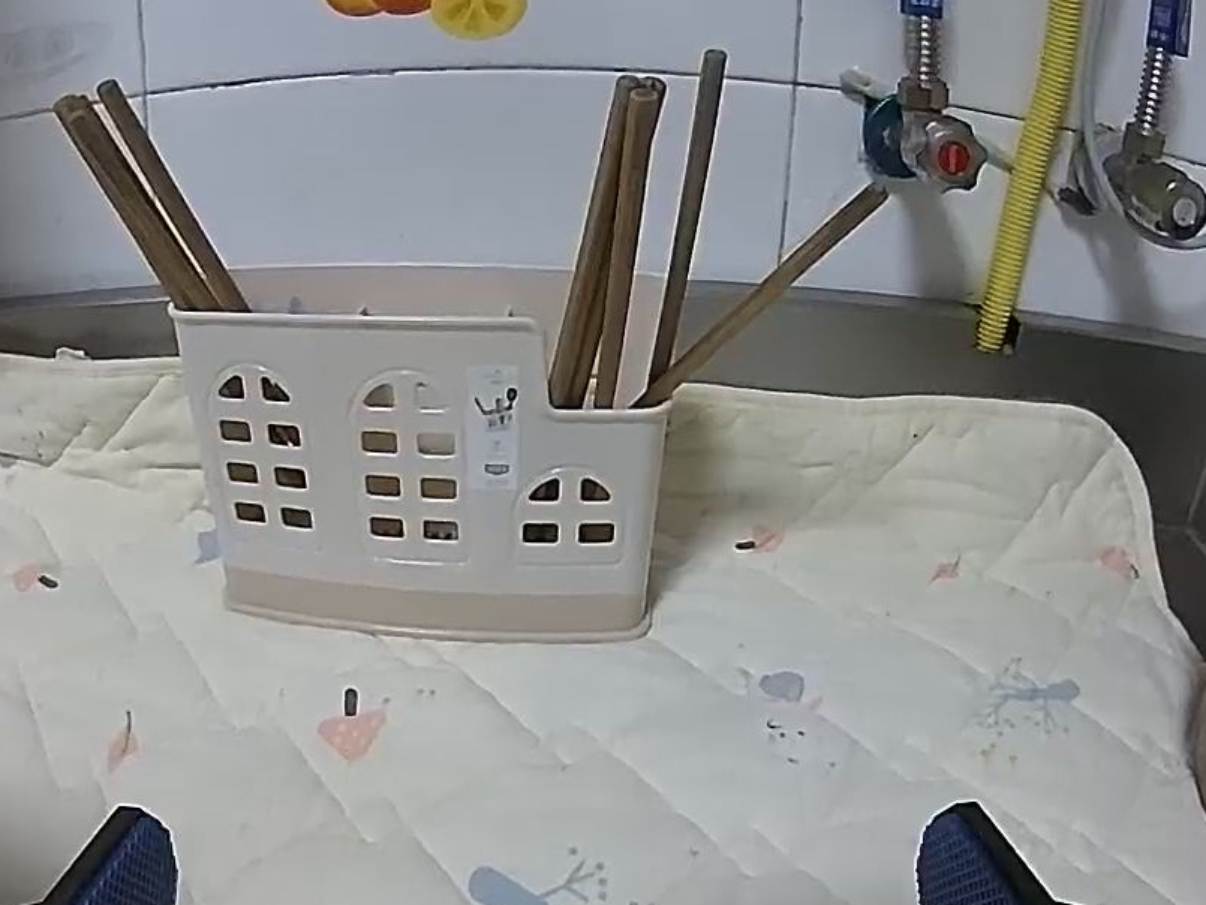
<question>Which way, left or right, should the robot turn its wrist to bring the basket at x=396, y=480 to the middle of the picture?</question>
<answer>left</answer>
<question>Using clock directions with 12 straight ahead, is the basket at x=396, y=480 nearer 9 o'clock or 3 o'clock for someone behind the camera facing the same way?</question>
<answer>9 o'clock</answer>
